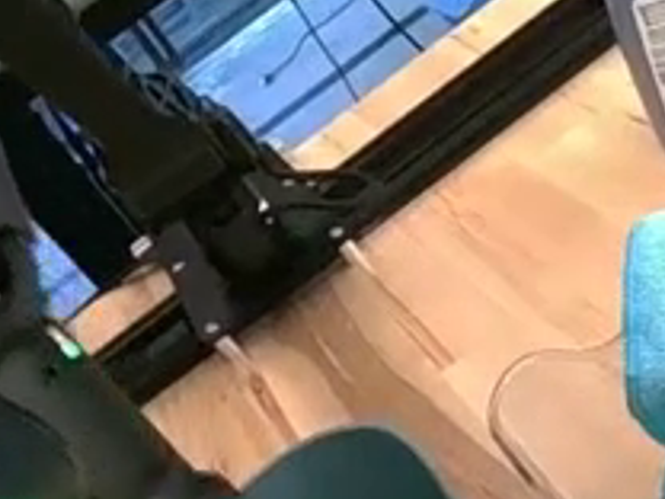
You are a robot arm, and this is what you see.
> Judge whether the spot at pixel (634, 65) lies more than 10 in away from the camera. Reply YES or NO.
YES
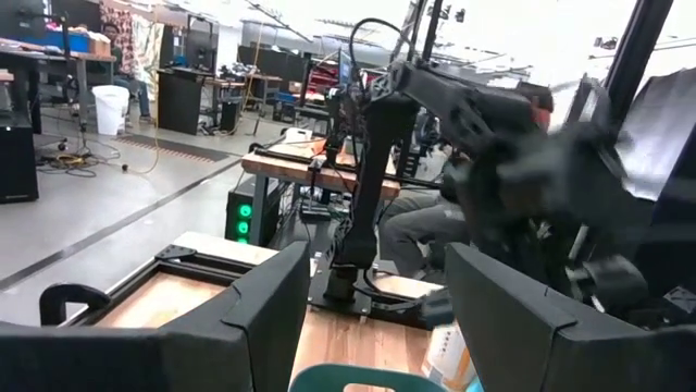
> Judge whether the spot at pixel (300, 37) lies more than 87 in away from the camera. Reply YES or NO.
YES
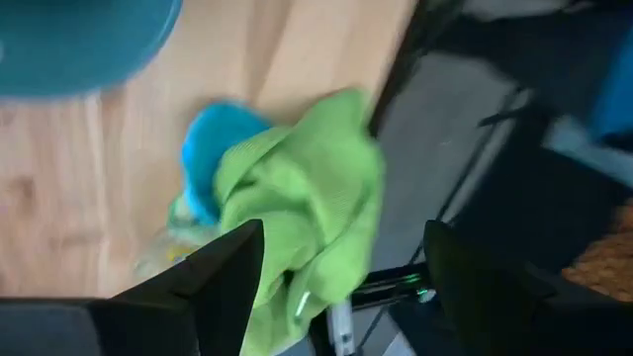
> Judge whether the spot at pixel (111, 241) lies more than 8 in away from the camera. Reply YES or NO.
YES
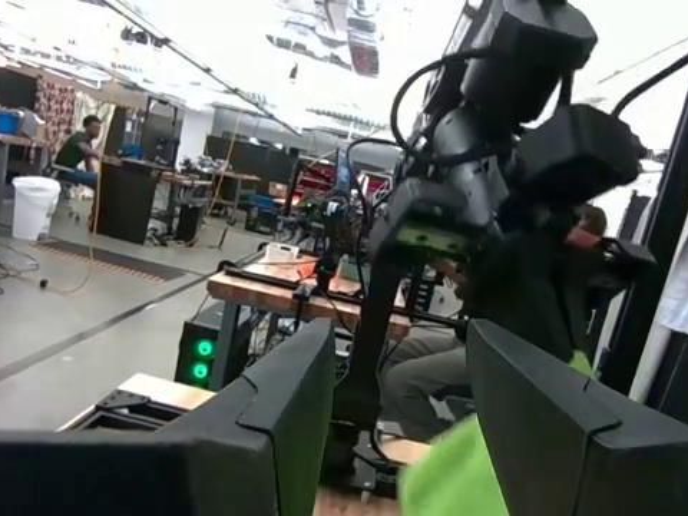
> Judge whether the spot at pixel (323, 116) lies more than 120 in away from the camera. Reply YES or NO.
YES
